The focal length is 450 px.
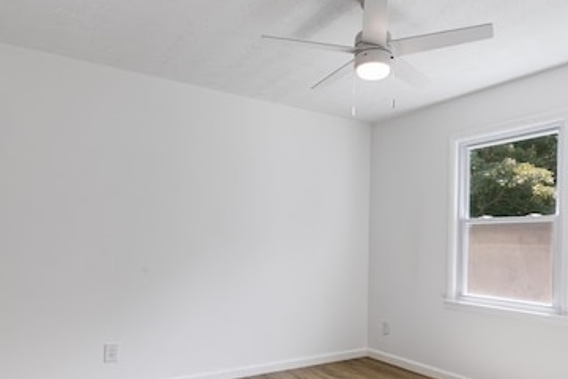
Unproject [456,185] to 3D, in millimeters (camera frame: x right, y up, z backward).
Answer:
(1585, 23, -4031)

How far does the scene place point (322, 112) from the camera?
472 centimetres

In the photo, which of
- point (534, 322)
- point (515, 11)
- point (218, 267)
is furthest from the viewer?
point (218, 267)

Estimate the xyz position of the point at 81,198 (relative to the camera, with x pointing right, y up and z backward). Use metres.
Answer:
(-1.51, -0.09, -3.51)

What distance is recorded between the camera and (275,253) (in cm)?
434

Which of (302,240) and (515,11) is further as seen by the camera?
(302,240)

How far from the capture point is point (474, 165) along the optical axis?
4.02 metres

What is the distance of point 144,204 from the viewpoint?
3.74 meters

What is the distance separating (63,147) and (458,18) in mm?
2846

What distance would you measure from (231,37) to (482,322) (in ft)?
9.72

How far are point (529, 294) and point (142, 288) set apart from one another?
3.11m

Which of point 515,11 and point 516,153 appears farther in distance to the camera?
point 516,153

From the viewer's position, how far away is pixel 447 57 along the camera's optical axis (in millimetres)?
3207

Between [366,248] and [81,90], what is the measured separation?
3.10m

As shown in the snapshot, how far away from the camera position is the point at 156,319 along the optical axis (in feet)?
12.1

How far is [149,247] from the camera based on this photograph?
3727mm

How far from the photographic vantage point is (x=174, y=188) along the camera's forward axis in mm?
3884

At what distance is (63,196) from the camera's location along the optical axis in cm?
345

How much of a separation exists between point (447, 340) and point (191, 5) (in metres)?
3.33

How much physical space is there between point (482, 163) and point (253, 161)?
6.82 ft

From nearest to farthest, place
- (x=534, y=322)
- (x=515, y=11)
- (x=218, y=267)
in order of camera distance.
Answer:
(x=515, y=11)
(x=534, y=322)
(x=218, y=267)

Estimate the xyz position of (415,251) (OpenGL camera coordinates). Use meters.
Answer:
(1.31, -0.63, -4.31)

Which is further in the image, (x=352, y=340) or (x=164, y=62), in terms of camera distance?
(x=352, y=340)
